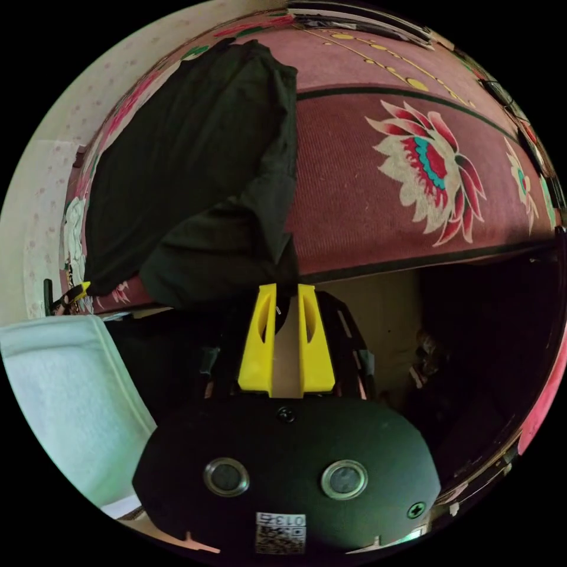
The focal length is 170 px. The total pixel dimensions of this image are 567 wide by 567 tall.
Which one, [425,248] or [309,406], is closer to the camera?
[309,406]

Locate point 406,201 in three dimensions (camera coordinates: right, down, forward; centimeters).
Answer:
(10.3, -7.3, 10.7)

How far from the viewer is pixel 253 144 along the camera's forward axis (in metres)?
0.118

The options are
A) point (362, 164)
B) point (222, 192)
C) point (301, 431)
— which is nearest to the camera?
point (301, 431)

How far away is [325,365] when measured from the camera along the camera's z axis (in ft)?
0.214

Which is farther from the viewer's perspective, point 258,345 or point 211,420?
point 258,345

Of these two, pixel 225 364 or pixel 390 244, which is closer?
pixel 225 364

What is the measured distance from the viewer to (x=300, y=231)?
0.136 metres

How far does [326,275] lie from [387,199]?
87 mm

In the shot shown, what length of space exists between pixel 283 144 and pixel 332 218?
0.078 meters

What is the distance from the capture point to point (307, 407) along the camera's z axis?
1.81 inches

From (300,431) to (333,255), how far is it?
126 mm

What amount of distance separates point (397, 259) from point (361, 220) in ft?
0.162

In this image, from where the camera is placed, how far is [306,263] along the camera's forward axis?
14.4 cm

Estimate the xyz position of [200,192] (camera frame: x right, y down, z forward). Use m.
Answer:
(-0.086, -0.096, 0.139)

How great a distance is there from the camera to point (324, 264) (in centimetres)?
14.2

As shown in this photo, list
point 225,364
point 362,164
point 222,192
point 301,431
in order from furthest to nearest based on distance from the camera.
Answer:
point 222,192, point 362,164, point 225,364, point 301,431

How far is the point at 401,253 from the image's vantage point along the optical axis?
12.4cm

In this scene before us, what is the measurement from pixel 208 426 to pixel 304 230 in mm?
141

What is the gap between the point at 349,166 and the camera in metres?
0.113

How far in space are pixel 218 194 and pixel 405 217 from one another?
171 mm

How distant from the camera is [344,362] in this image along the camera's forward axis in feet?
0.218

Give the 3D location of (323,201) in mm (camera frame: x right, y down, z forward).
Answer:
(33, -72, 125)
